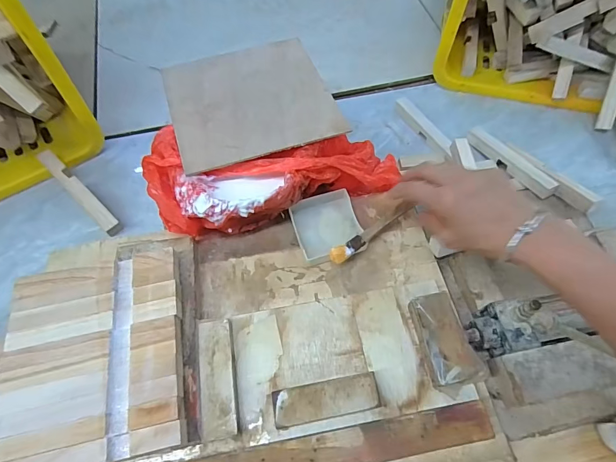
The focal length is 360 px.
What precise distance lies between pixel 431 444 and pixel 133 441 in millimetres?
239

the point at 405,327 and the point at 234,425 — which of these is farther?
the point at 405,327

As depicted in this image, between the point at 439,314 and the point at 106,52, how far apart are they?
2.174 ft

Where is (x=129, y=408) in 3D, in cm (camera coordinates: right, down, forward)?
(-14.6, 14.5, 29.7)

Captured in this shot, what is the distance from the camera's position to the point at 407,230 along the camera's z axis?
1.353 feet

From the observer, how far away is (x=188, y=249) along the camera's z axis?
383mm

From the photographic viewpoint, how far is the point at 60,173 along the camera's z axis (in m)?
0.474

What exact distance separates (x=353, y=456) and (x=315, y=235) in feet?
0.694

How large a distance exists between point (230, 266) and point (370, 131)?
30.0 cm

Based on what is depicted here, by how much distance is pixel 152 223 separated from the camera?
1.528 feet

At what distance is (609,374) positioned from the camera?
0.318 m

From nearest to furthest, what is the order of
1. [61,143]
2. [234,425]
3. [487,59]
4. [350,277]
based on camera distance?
[234,425] → [350,277] → [61,143] → [487,59]

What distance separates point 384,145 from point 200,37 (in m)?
0.391

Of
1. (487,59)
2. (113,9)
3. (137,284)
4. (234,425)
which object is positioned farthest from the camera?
(113,9)

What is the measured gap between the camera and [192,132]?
1.278 feet

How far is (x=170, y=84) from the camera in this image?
1.423ft

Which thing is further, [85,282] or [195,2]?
[195,2]

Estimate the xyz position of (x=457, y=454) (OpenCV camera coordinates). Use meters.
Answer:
(0.129, 0.192, 0.310)

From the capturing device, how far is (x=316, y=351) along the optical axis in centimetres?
34.8

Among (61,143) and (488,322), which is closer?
(488,322)

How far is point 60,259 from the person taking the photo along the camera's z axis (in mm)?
403

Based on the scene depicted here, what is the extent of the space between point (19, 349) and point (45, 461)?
101mm

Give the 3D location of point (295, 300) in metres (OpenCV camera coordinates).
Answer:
(-0.013, 0.072, 0.376)
